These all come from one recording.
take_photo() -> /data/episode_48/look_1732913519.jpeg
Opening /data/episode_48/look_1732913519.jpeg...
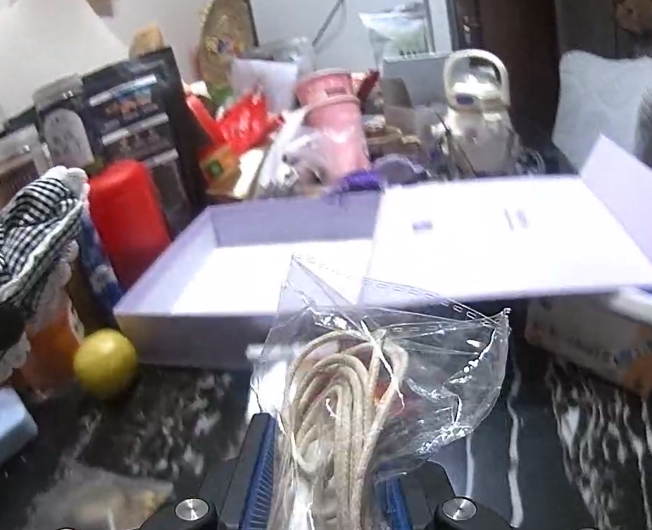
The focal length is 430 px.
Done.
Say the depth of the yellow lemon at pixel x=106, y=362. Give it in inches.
12.6 inches
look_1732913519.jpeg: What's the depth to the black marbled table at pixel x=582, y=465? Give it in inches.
8.5 inches
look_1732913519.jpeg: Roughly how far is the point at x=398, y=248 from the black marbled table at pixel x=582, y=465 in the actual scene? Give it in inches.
8.6 inches
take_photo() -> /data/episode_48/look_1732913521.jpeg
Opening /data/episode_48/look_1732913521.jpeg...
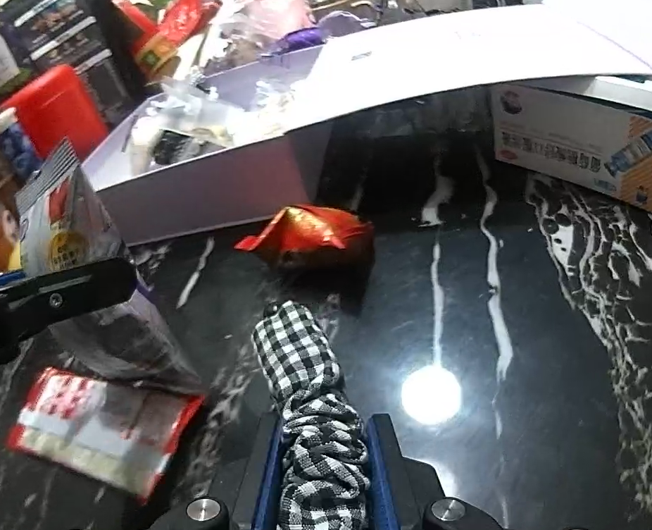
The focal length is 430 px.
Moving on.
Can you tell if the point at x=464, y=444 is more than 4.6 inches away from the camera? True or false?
True
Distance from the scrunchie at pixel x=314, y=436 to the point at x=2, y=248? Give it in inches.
13.8 inches
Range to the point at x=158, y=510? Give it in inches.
6.2 inches
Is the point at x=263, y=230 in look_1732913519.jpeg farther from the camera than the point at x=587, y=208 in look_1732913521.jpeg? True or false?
True
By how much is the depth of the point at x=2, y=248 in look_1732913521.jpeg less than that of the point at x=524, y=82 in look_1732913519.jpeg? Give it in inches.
119.0 inches
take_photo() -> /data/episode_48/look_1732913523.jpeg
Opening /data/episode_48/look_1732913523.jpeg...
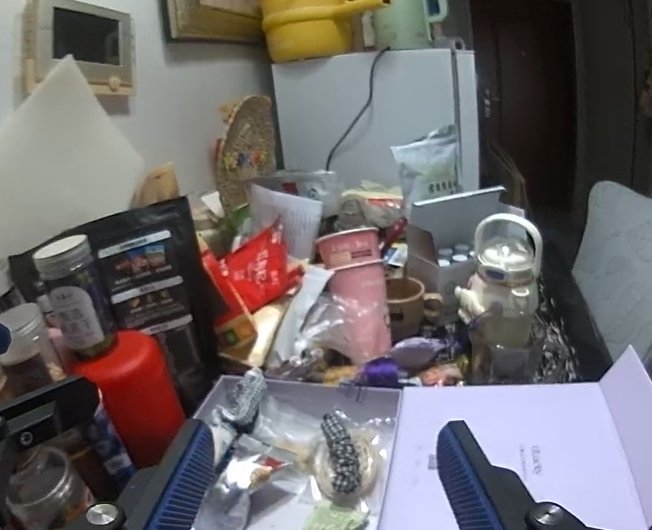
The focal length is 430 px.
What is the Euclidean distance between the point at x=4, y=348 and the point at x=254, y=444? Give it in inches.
10.8 inches
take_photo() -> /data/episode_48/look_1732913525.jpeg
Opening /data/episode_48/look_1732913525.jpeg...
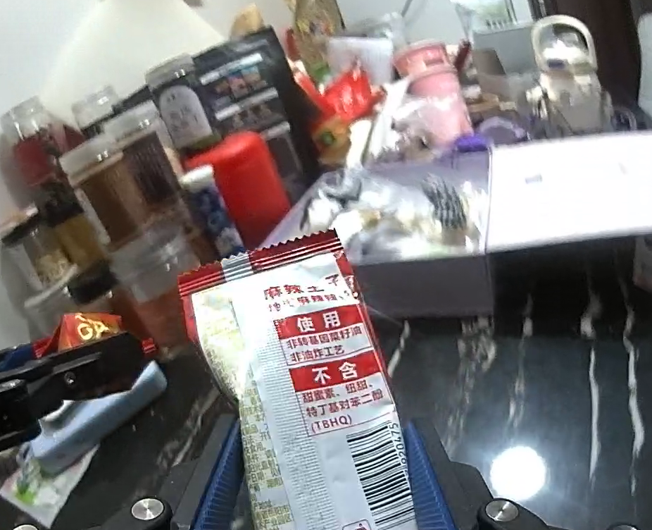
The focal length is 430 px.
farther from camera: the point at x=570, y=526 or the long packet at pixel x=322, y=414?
The point at x=570, y=526
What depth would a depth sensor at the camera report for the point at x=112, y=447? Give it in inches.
13.0 inches
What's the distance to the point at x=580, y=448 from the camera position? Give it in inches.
8.1 inches
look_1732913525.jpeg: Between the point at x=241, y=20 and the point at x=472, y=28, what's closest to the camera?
The point at x=241, y=20
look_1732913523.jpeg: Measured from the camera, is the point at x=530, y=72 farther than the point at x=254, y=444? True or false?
True
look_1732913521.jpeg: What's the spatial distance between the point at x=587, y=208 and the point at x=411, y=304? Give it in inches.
5.0 inches
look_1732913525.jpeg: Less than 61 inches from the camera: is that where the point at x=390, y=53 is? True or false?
True
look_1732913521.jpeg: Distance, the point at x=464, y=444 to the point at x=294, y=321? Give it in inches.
3.2 inches
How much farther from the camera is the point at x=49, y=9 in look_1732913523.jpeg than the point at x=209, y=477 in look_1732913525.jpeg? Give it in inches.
14.3 inches
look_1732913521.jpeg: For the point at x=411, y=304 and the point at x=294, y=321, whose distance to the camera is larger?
The point at x=411, y=304
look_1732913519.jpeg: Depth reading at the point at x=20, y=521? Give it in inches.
8.9 inches
